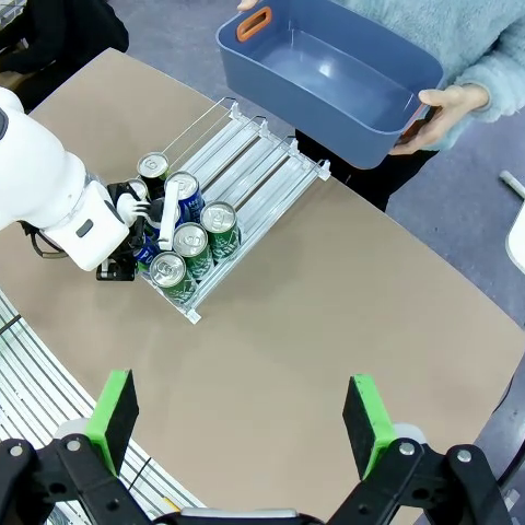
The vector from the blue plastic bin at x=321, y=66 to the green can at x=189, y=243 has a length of 13.5 inches.
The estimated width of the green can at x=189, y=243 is 1.6 inches.
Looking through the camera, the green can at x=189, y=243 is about 21.7 inches away.
